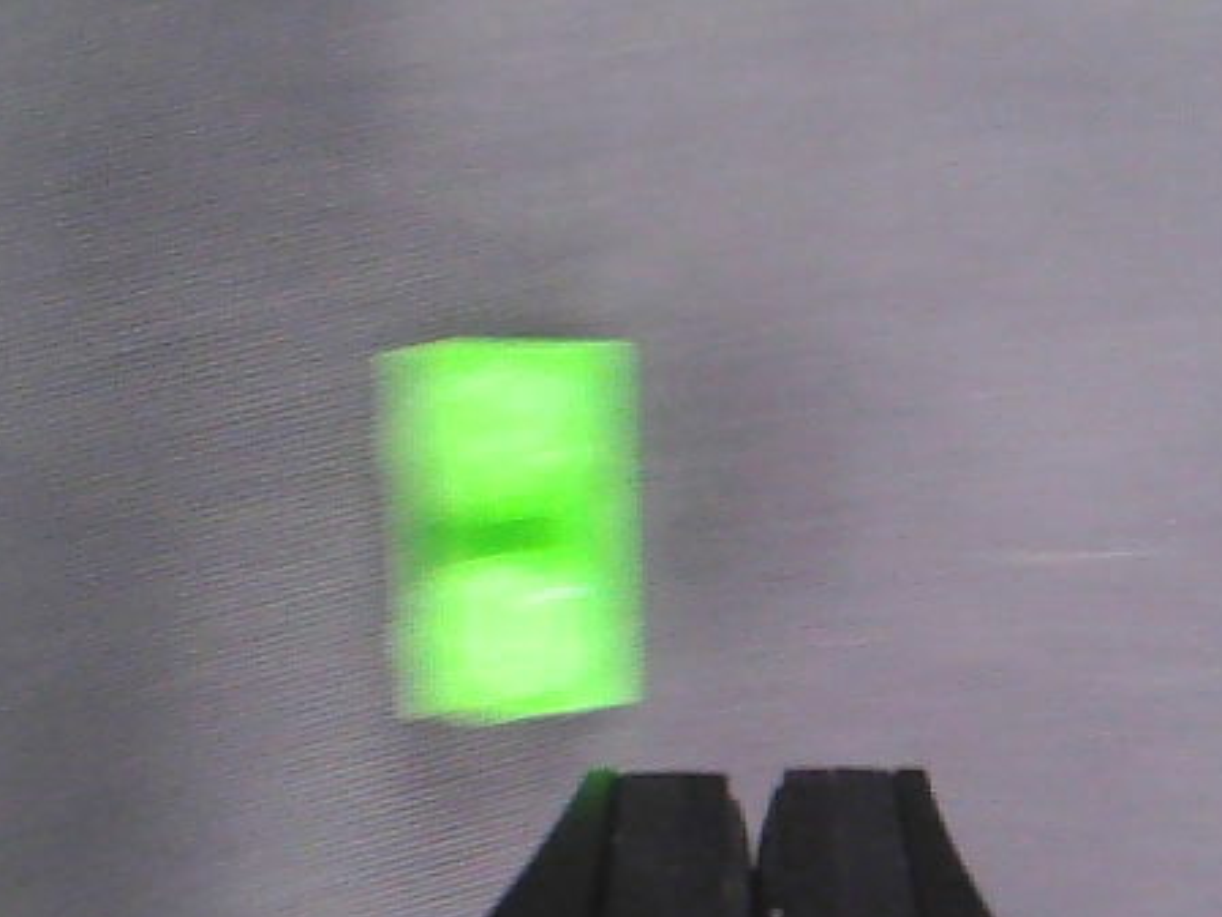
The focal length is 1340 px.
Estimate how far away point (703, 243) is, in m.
0.256
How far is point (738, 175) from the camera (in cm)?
25.4
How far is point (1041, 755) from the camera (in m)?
0.254
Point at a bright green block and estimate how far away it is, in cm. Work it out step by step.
Position in the image: (504, 431)
Opposite edges: (507, 340), (512, 715)
Apparent size = √((512 - 507)² + (715 - 340)²) = 375 px
True size ≈ 5.7 cm
Distance from the camera = focal length × true size / apparent size = 1340 × 5.7 / 375 = 20.4 cm
